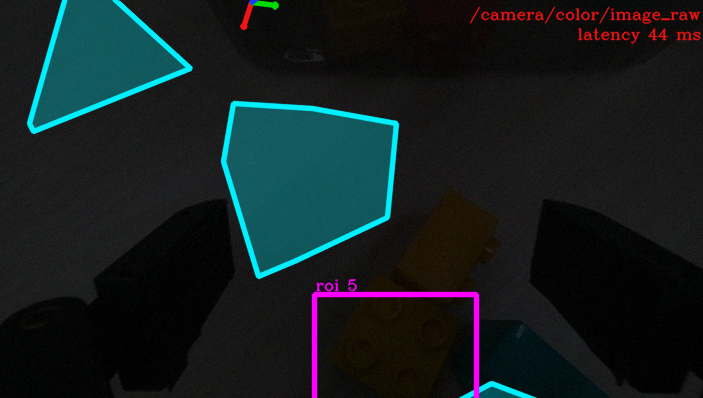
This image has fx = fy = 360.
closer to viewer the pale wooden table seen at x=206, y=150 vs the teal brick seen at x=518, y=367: The teal brick.
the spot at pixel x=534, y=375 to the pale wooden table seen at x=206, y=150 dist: 14.6 centimeters.
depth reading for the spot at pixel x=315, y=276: 13.9 centimeters.
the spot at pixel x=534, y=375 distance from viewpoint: 9.9 centimeters.
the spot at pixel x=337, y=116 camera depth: 16.1 centimeters.
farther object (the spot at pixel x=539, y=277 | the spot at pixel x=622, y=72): The spot at pixel x=622, y=72.
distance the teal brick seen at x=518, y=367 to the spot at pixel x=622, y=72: 14.9 centimeters.
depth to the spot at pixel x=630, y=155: 15.3 centimeters.
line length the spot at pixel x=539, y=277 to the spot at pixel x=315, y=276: 7.8 centimeters.
